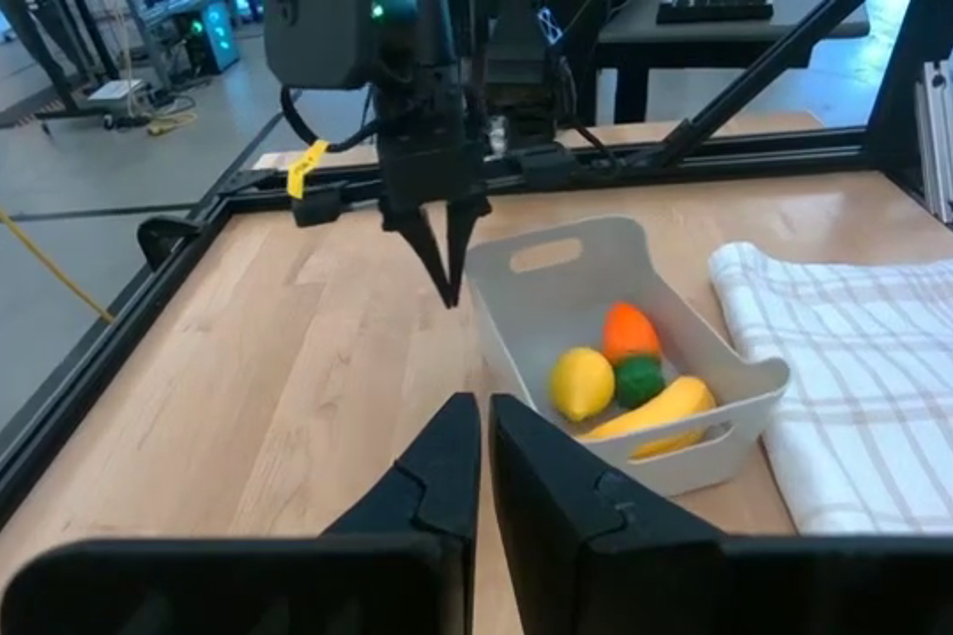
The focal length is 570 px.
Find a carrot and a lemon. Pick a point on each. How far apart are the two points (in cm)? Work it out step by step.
Carrot: pixel (628, 331), depth ≈ 38.9 cm
Lemon: pixel (580, 379), depth ≈ 36.4 cm
Offset in the image plane ≈ 4.9 cm
Depth offset = 38.9 - 36.4 = 2.5 cm
Straight-line distance = √(offset in the image plane² + depth offset²) = √(4.9² + 2.5²) = 5.5 cm
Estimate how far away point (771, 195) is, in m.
0.581
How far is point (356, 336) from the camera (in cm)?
48.7
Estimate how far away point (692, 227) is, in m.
0.553
